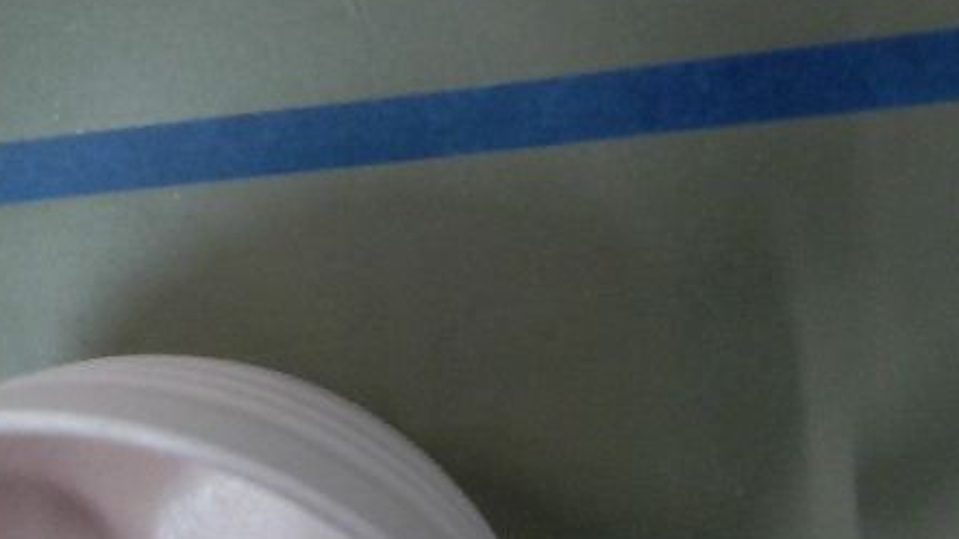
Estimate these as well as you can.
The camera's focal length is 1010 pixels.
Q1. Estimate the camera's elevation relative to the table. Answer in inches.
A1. 5.8 in.

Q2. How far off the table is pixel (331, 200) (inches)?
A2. 0.0 in.

